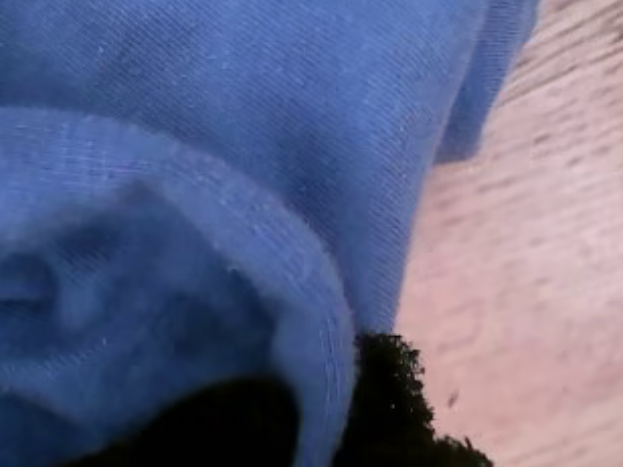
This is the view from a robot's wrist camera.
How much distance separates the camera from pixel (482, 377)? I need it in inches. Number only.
6.6

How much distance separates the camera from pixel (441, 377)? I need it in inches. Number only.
6.6

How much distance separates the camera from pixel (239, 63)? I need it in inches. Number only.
4.7

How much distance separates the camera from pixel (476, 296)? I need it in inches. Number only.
6.4

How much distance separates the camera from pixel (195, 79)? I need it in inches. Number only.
4.7

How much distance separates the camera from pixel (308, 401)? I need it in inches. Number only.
3.6

